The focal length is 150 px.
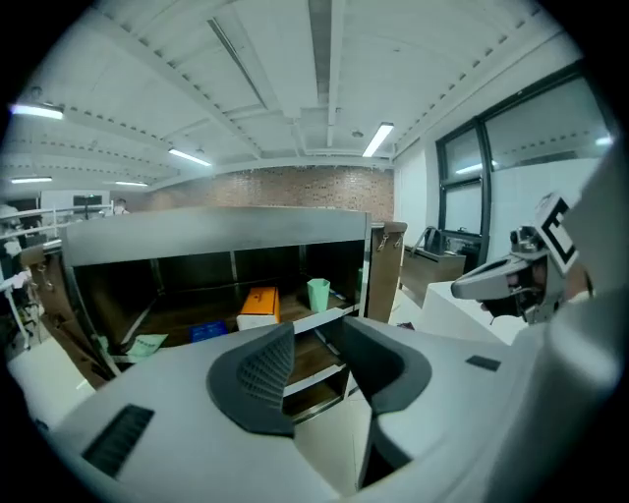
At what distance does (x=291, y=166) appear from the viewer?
3.420 m

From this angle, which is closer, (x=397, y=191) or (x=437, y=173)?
(x=437, y=173)

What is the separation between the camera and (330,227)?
1.112 feet

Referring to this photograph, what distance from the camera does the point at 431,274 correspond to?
4.913 feet

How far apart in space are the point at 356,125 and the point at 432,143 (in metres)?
1.485

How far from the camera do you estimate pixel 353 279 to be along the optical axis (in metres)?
0.477

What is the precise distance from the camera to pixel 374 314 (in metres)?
0.602

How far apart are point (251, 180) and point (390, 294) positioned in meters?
4.029

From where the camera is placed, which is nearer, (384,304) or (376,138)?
(384,304)

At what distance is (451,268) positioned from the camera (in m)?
1.399

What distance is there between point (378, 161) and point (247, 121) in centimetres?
309.0

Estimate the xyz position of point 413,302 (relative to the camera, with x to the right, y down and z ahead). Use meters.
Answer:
(1.365, 0.725, 1.818)

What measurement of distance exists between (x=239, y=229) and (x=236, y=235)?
0.011 meters

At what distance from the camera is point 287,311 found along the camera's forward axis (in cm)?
43.6

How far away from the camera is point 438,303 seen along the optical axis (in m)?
0.923

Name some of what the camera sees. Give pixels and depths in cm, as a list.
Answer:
- orange box (259, 304): 34.6 cm
- cup (318, 294): 42.3 cm

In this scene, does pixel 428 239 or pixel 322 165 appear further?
pixel 322 165

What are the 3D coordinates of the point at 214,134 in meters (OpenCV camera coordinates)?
(-1.990, -2.292, 2.111)
